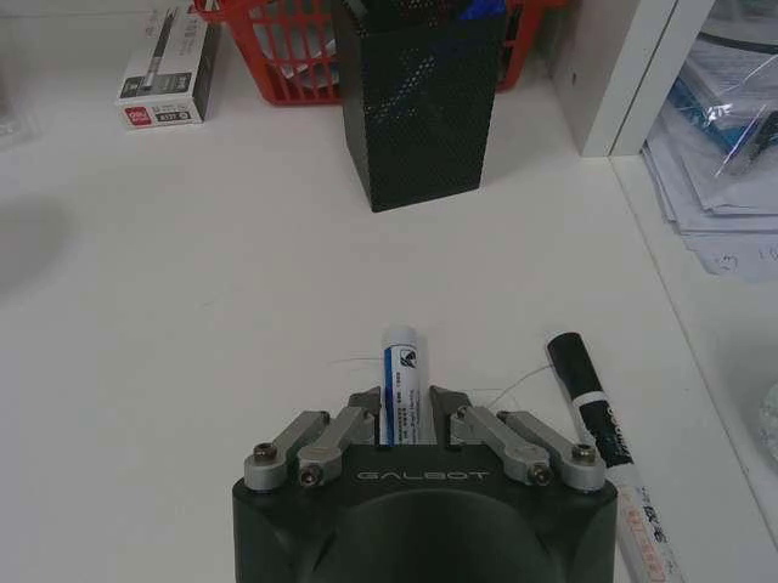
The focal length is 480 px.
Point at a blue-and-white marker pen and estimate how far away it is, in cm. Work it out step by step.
Position in the image: (401, 395)
Edge pixels: (384, 385), (418, 385)
Apparent size = 418 − 384 = 34 px
Physical size ≈ 1.6 cm
Distance from the camera = focal length × physical size ÷ apparent size = 480 × 1.6 ÷ 34 = 22.6 cm
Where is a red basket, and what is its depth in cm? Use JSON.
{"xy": [282, 43], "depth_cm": 31.2}
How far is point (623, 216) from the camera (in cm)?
28.8
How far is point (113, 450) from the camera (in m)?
0.222
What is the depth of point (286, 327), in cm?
25.5
